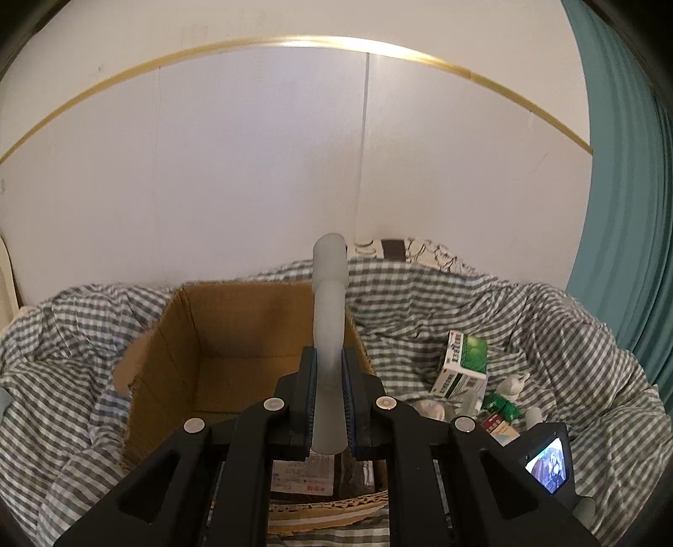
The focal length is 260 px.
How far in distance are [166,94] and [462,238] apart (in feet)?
2.159

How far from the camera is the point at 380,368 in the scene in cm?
43.4

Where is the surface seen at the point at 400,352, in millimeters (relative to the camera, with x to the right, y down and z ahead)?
(139, 122, 463)

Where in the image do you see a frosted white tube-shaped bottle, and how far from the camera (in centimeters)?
(329, 295), 13.6 centimeters

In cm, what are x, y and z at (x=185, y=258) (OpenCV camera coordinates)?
(-28.3, -5.8, 46.4)

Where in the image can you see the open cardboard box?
(236, 337)

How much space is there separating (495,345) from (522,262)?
23.8 cm

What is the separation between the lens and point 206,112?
13.43 inches

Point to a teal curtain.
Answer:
(623, 168)

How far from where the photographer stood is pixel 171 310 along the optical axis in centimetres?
27.5

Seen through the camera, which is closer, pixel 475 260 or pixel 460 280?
pixel 460 280

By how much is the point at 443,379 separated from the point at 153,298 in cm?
48.5

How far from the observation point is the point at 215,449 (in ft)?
0.187

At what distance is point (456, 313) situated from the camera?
0.457 meters

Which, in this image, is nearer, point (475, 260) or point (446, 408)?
point (446, 408)

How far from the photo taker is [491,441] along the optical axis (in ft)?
0.160

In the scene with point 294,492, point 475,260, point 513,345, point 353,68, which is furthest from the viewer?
point 475,260

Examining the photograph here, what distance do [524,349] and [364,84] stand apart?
0.599m

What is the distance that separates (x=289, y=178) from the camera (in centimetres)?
41.4

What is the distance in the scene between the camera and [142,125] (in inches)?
12.91
